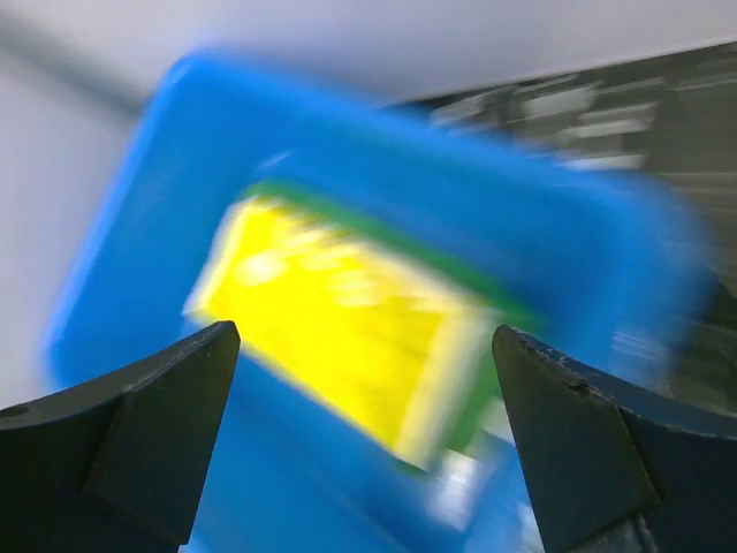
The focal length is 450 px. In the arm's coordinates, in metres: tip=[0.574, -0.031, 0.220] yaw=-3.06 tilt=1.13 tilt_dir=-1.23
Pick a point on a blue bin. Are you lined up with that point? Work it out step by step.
Blue bin: at (574, 242)
Going straight down, the gripper lands at: (498, 358)
Offset right in the image ≈ 0.060 m
Offset up in the image ≈ 0.060 m
Image right, in the arm's axes = (cos(yaw), sin(yaw)) = (cos(-3.06), sin(-3.06)) = (-0.997, -0.082)
Image up, in the arm's axes = (-sin(yaw), cos(yaw)) = (0.082, -0.997)
Move = offset right × image right + offset up × image up = 0.060 × (-0.997, -0.082) + 0.060 × (0.082, -0.997) = (-0.055, -0.065) m
Target = tip + move = (0.574, -0.031) + (-0.055, -0.065) = (0.519, -0.096) m
Distance to move = √((-0.055)² + (-0.065)²) = 0.085 m
Lined up (within 0.02 m)? 0.085 ≥ 0.02, so no
